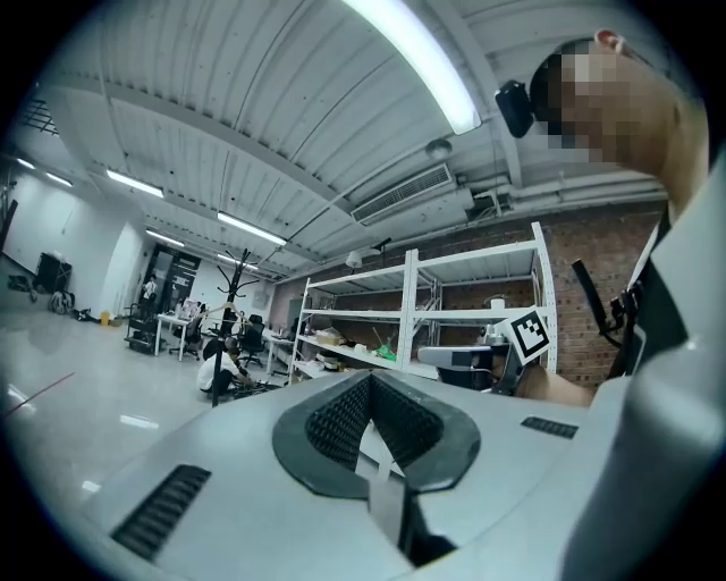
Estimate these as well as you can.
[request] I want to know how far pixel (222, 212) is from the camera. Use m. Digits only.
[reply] 2.000
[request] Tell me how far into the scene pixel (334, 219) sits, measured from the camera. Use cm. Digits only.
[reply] 263.5
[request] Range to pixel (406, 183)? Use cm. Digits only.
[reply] 150.4
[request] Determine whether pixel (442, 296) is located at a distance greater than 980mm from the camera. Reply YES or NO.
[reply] YES
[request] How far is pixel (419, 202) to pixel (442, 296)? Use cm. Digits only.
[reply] 105.6
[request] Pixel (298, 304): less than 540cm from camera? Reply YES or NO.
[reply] YES
